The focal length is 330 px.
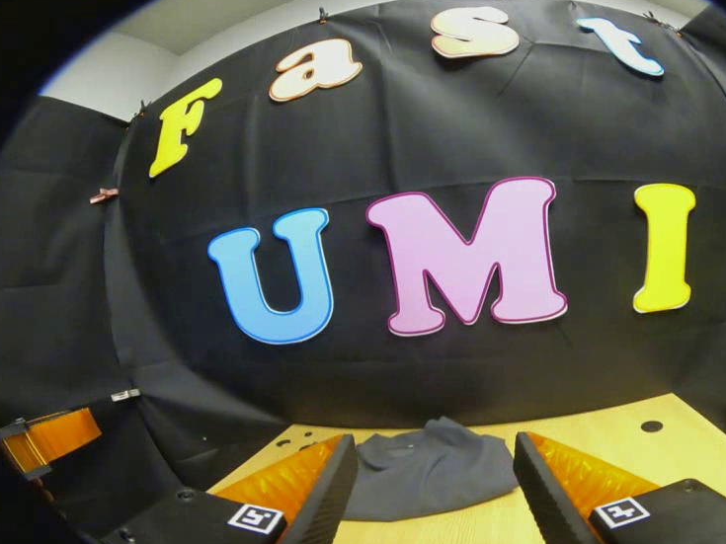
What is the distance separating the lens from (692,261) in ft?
1.27

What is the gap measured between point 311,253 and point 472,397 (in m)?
0.49

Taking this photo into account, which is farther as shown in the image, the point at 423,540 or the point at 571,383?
the point at 571,383

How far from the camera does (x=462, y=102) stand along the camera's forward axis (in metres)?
0.51

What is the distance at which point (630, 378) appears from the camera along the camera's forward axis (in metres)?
0.49

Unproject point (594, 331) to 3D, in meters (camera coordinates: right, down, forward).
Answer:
(0.454, 0.127, 0.498)

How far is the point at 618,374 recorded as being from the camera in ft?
1.63

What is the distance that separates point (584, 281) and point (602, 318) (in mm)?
100

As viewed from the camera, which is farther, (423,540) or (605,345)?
(605,345)

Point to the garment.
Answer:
(429, 477)

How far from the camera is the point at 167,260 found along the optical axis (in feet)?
2.55

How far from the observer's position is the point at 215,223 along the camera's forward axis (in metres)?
0.70

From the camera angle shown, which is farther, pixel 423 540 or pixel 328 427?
pixel 328 427

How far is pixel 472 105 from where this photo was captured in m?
0.51

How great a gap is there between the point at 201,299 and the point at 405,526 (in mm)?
730

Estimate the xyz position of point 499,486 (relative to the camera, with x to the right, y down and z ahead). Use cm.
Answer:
(21.1, 41.3, 38.5)

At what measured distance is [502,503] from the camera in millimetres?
347

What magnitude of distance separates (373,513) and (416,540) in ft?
0.33
